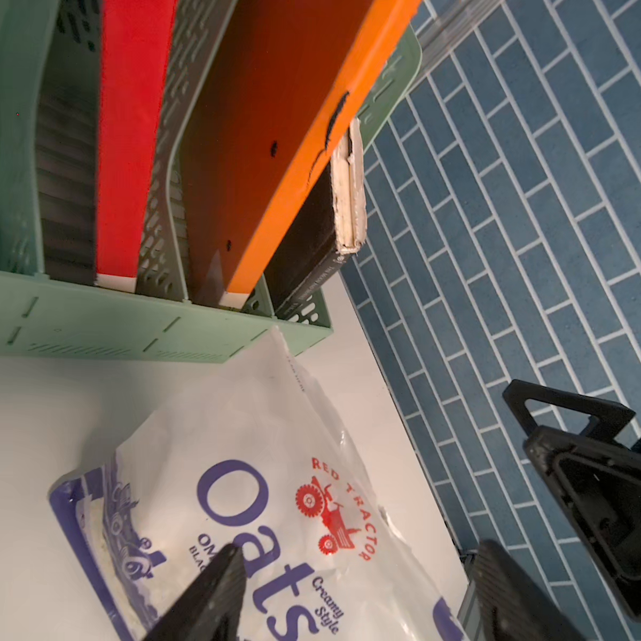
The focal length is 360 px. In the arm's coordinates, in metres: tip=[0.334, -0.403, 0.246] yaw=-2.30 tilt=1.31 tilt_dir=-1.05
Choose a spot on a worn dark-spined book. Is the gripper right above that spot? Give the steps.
Worn dark-spined book: at (323, 239)
Spot straight below the gripper: (60, 610)
Error right in the image: about 0.013 m
Error up in the image: about 0.181 m
Image right, in the arm's axes = (cos(yaw), sin(yaw)) = (cos(-2.30), sin(-2.30)) = (-0.666, -0.746)
Image up, in the arm's axes = (-sin(yaw), cos(yaw)) = (0.746, -0.666)
Move = error right * image right + error up * image up = 0.013 * (-0.666, -0.746) + 0.181 * (0.746, -0.666) = (0.126, -0.130) m
Goal = tip + move = (0.334, -0.403) + (0.126, -0.130) = (0.460, -0.533) m
Length of the move = sqrt(0.126^2 + (-0.130)^2) = 0.181 m
Lined up (within 0.02 m)? 0.181 >= 0.02, so no
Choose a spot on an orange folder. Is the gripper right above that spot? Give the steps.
Orange folder: at (302, 54)
Spot straight below the gripper: (60, 610)
Error right in the image: about -0.059 m (measured parallel to the ground, though from here the point appears right of the landing spot)
Error up in the image: about 0.191 m
Image right, in the arm's axes = (cos(yaw), sin(yaw)) = (cos(-2.30), sin(-2.30)) = (-0.666, -0.746)
Image up, in the arm's axes = (-sin(yaw), cos(yaw)) = (0.746, -0.666)
Move = error right * image right + error up * image up = -0.059 * (-0.666, -0.746) + 0.191 * (0.746, -0.666) = (0.182, -0.083) m
Goal = tip + move = (0.334, -0.403) + (0.182, -0.083) = (0.516, -0.486) m
Length of the move = sqrt(0.182^2 + (-0.083)^2) = 0.200 m
Lined up (within 0.02 m)? 0.200 >= 0.02, so no
